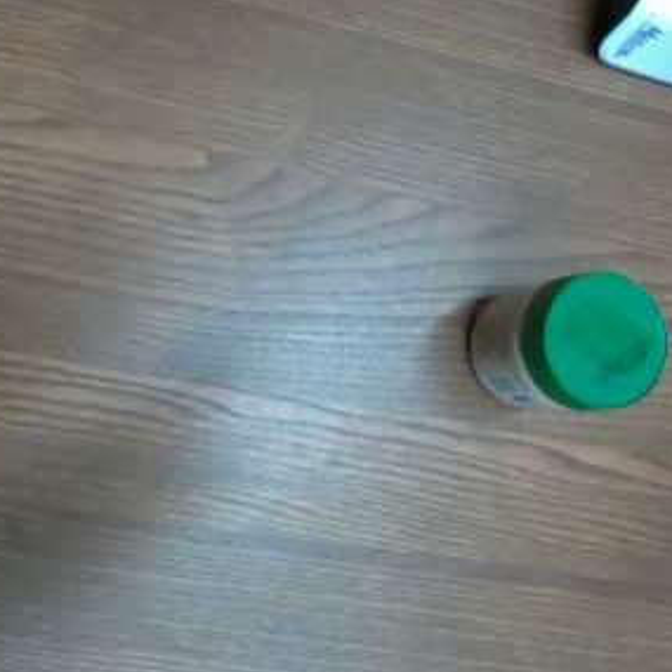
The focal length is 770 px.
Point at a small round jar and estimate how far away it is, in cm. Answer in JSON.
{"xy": [571, 336], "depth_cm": 35.3}
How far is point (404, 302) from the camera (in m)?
0.426
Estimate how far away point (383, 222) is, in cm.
42.8
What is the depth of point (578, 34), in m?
0.468
